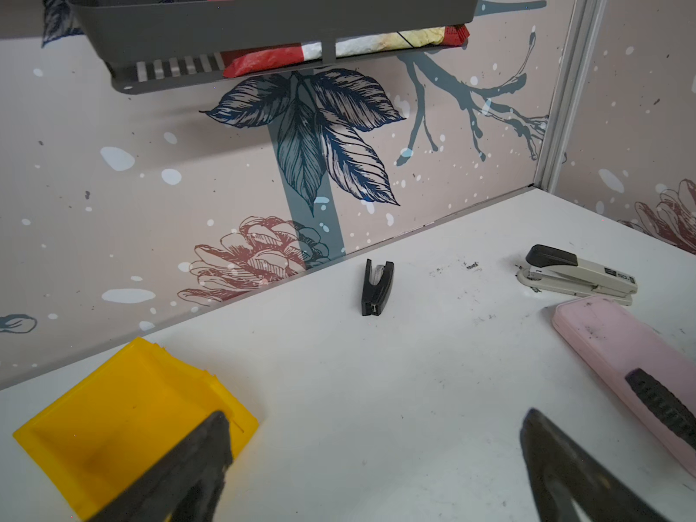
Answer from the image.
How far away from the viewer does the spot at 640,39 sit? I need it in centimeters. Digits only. 48.1
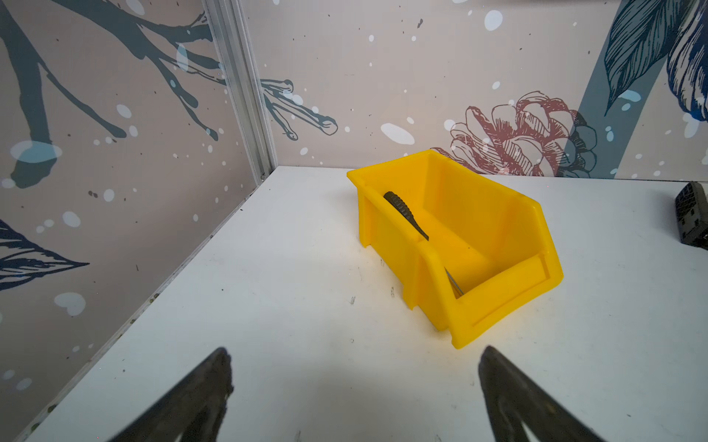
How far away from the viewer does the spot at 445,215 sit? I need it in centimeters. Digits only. 31.2
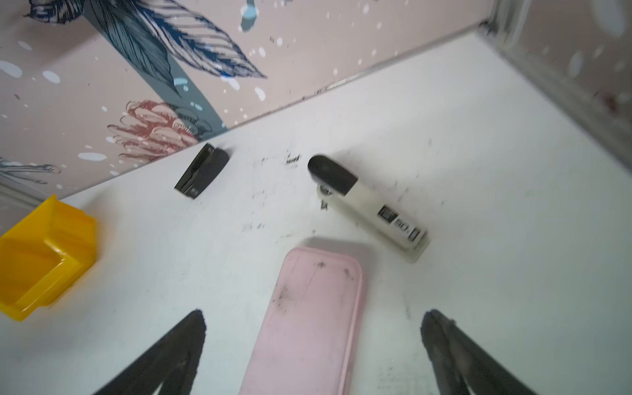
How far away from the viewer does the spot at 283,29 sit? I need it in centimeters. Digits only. 39.3
